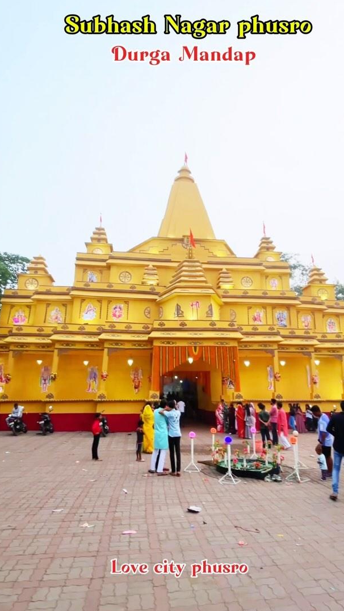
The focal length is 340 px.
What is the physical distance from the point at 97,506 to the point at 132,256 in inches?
744

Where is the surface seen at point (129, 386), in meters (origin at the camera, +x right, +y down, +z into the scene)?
(-2.34, 4.45, 18.52)

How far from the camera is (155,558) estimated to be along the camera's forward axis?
3950 millimetres

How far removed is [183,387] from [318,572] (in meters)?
20.5

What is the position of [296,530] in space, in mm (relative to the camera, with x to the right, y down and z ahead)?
(1770, 3204, 4760)

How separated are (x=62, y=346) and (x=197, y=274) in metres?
8.64

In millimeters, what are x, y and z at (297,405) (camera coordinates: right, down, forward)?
(6487, 5171, 17293)

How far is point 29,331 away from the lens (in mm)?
19483

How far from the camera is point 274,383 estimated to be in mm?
17553

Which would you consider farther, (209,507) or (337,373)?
(337,373)

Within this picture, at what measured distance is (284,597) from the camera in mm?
3223

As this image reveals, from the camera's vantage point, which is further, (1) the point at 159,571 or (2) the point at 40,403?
(2) the point at 40,403

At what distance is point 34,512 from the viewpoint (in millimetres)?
5518

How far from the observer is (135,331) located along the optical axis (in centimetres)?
1792

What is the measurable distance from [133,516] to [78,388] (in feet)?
47.8

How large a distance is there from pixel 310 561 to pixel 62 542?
310 cm

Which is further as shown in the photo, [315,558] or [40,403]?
[40,403]

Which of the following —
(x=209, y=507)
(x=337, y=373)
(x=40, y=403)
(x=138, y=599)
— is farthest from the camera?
(x=337, y=373)

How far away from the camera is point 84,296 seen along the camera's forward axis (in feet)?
67.9

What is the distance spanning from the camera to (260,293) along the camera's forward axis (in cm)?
2212

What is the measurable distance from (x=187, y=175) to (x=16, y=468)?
27.9m

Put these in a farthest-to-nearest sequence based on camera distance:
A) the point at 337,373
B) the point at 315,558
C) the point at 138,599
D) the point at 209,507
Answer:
the point at 337,373
the point at 209,507
the point at 315,558
the point at 138,599

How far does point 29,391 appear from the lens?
767 inches
